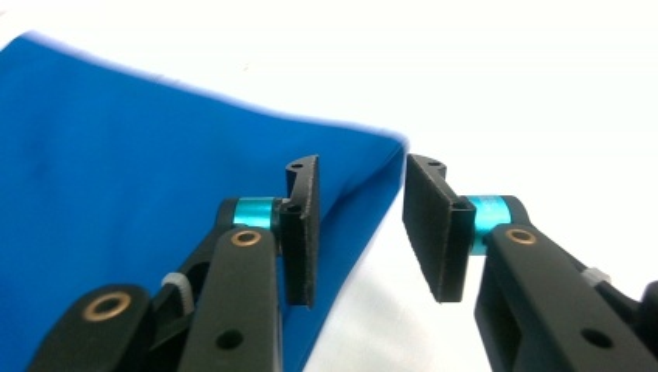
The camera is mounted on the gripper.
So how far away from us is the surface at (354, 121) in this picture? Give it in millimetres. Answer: It's about 199 millimetres away.
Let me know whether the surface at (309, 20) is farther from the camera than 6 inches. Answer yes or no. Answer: yes
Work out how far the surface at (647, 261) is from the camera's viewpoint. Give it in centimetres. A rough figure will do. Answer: 13 centimetres from the camera.
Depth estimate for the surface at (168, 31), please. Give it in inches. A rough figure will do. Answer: It's roughly 12 inches from the lens.
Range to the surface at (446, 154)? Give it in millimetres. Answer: 176 millimetres, roughly.
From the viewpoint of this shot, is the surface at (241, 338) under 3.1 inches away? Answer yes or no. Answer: yes
